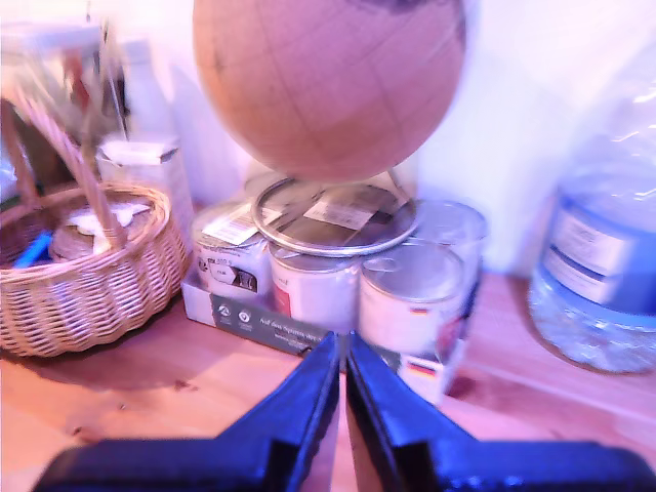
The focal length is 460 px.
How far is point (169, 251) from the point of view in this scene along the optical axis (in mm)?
541

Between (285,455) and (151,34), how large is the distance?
2.313 feet

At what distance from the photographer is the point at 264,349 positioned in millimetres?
515

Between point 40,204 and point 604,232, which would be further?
point 40,204

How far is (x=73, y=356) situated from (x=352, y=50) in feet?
1.408

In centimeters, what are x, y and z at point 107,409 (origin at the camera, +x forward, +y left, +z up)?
(44.7, 21.8, -15.4)

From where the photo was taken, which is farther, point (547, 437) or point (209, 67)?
point (547, 437)

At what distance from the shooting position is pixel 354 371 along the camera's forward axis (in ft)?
0.347

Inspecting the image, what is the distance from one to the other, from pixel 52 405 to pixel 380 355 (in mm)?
321

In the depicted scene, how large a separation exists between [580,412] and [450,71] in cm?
33.9

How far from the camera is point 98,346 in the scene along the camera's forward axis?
51.8cm

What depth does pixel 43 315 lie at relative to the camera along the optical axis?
45.4 cm

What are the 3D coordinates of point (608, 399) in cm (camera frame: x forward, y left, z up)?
(45.9, -26.9, -14.8)

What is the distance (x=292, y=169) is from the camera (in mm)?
435

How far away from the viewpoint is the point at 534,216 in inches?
22.18

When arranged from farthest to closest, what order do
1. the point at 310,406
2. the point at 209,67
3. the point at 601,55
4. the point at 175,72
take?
the point at 175,72, the point at 601,55, the point at 209,67, the point at 310,406

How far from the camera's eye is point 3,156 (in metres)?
0.529

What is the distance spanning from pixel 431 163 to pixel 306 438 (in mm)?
532

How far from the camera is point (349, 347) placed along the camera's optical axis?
119mm

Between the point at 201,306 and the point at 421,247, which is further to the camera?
the point at 201,306

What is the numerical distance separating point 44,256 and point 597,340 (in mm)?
593

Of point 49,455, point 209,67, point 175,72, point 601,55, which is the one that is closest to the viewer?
point 209,67

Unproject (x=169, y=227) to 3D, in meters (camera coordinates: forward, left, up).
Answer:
(0.541, 0.192, 0.025)
